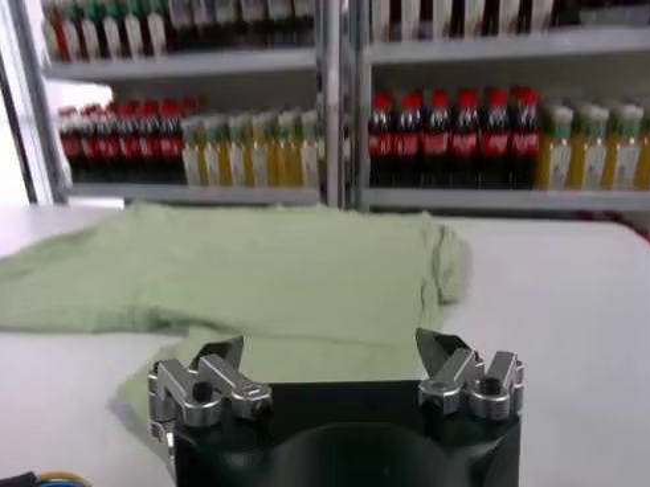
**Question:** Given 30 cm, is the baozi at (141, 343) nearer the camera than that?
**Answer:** Not in frame

**Question:** Please tell me the depth of the spot at (33, 113) as seen from the camera. Give it in centimeters. Round it.
**Answer:** ~208 cm

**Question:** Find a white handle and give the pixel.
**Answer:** Not in this picture

**Question:** In this picture, how far from the camera is the shirt at (238, 270) (centimeters)? Round it.
**Answer:** ~52 cm

